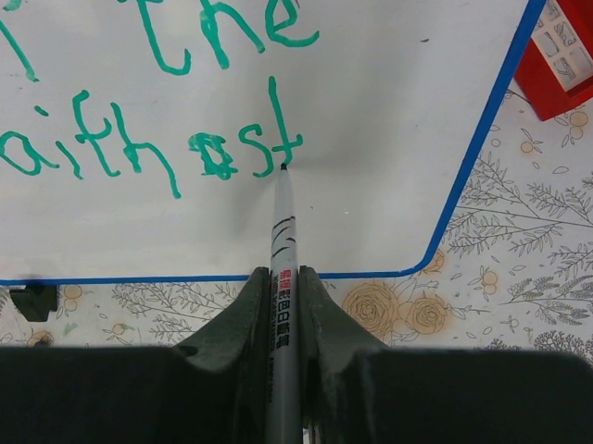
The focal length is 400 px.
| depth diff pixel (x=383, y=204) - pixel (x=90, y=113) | 5.0 cm |
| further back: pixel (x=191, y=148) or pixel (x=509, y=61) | pixel (x=191, y=148) |
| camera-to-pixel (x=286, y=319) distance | 11.2 cm |
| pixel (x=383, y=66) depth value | 15.6 cm |
